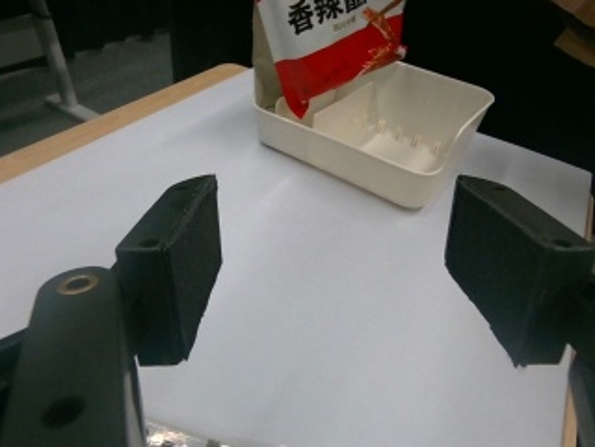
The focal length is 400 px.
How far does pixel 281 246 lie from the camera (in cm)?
35.9

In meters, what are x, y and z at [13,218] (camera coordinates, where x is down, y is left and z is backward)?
(-0.004, 0.250, -0.358)

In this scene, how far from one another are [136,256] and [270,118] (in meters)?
0.382

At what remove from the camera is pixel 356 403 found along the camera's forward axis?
258 mm

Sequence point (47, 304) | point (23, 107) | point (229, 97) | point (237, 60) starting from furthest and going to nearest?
point (23, 107) > point (237, 60) > point (229, 97) > point (47, 304)

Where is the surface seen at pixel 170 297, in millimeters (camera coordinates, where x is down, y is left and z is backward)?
(14, 24, -76)

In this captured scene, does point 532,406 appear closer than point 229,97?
Yes

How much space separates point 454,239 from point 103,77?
2324 mm

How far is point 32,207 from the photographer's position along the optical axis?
37.1 centimetres

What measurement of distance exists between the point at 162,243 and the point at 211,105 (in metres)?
0.509

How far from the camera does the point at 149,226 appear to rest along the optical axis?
0.267ft

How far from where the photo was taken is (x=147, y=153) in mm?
449

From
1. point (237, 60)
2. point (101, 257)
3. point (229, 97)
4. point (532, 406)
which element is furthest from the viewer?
point (237, 60)

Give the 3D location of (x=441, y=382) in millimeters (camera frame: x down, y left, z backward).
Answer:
(109, -99, -273)

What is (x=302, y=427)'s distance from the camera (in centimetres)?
24.4

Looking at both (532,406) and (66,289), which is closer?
(66,289)

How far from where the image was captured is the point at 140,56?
7.539 ft

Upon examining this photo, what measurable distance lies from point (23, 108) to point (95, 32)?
26.86 inches

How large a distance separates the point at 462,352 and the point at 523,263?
242 millimetres

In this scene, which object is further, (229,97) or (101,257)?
(229,97)

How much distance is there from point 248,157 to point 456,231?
37.7 centimetres

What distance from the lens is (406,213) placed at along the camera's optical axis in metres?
0.405

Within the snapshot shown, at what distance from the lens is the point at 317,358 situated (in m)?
0.280
